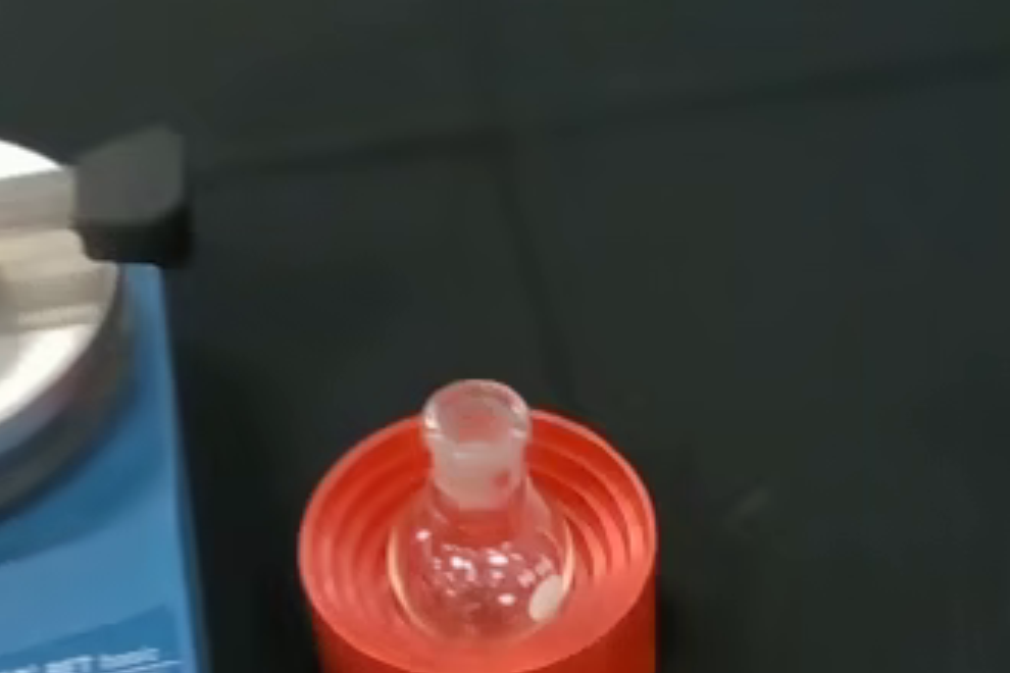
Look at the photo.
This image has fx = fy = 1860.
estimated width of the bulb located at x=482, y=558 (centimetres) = 3.9
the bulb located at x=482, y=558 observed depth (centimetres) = 48.2
